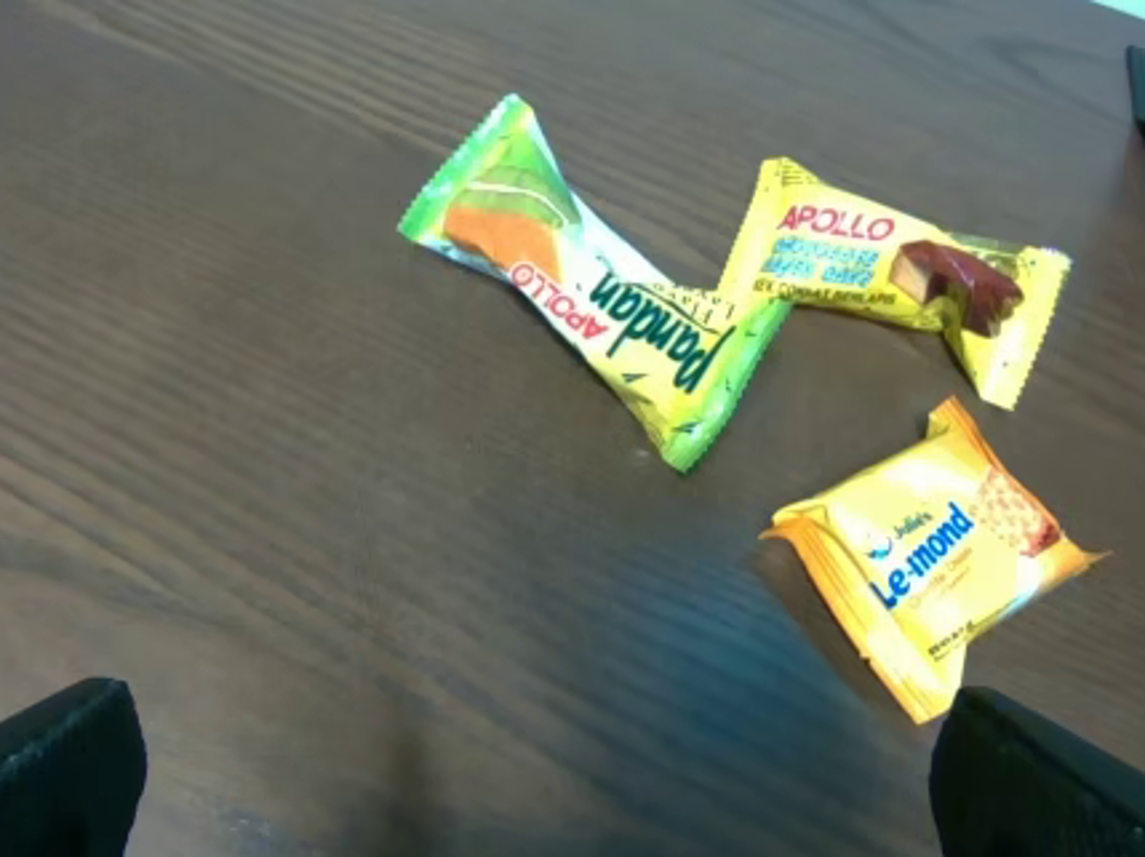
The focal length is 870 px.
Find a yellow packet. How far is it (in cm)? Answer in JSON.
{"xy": [932, 545], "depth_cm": 21.8}
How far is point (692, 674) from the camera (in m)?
0.216
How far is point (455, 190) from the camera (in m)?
0.272
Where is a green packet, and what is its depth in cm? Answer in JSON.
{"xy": [671, 340], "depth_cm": 24.0}
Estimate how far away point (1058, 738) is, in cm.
7.9
